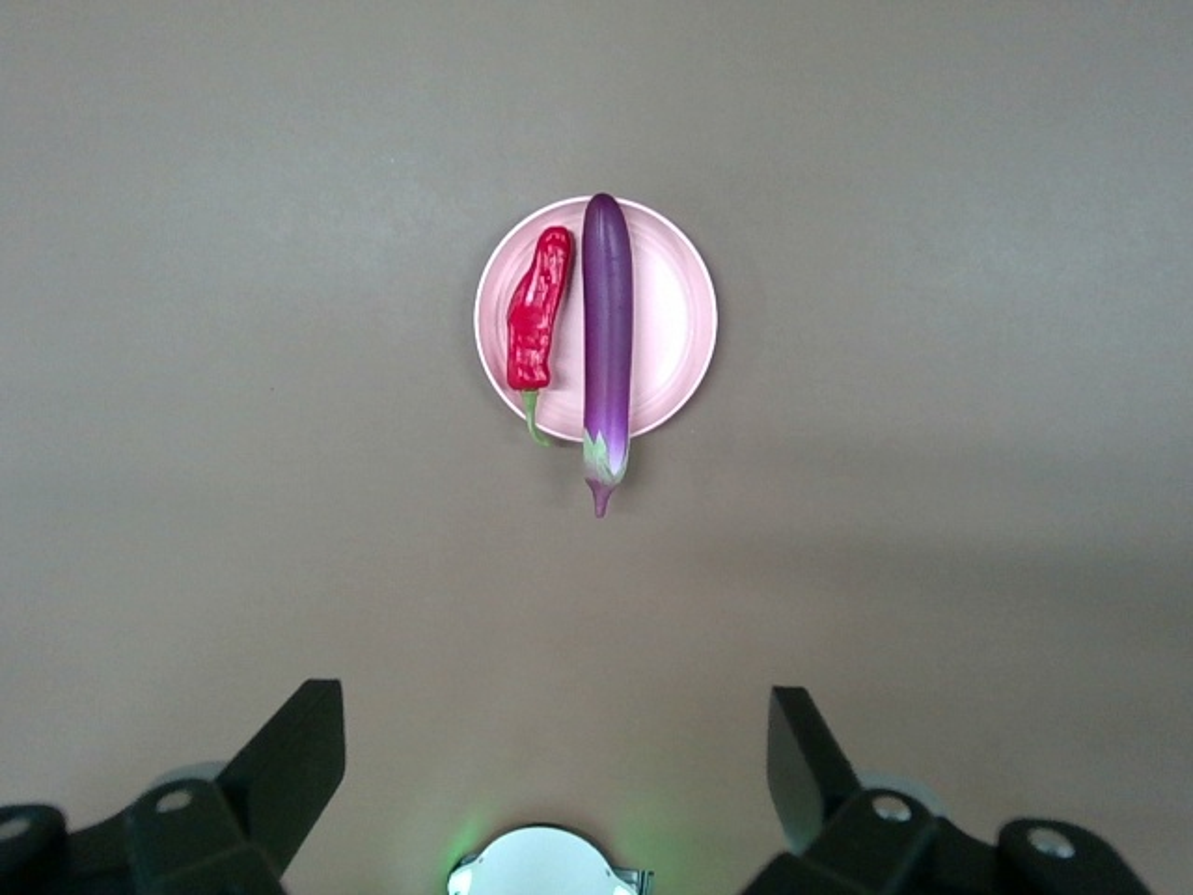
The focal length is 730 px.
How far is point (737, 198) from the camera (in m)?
0.59
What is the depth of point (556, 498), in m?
0.64
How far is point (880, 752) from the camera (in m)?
0.67
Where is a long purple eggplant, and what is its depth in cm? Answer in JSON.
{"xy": [606, 260], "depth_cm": 55.6}
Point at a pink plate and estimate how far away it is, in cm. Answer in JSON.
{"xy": [673, 284], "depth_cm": 59.4}
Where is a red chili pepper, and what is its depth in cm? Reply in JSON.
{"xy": [541, 289], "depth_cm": 58.0}
